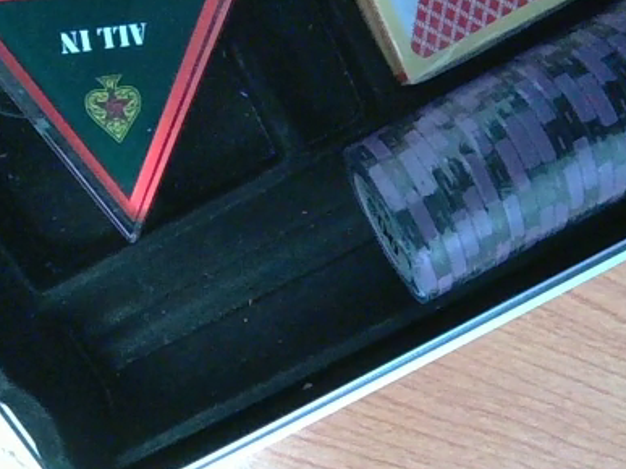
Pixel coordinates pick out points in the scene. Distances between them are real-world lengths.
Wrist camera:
the spot at pixel (x=384, y=426) ↔ the spot at pixel (x=427, y=67) distance: 104 mm
estimated 3D distance, the spot at pixel (x=207, y=149) to the spot at pixel (x=358, y=204): 41 mm
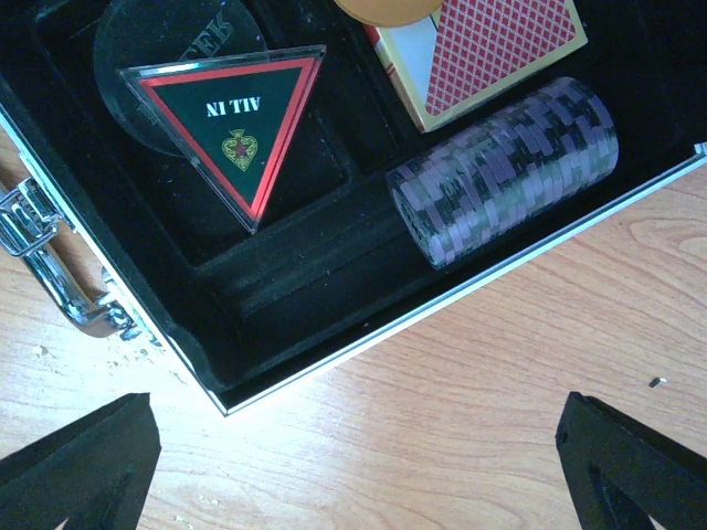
the spot at pixel (x=253, y=328) ↔ the spot at pixel (x=369, y=195) distance: 73 mm
estimated 3D distance, the spot at pixel (x=598, y=447) to the spot at pixel (x=91, y=148): 168 mm
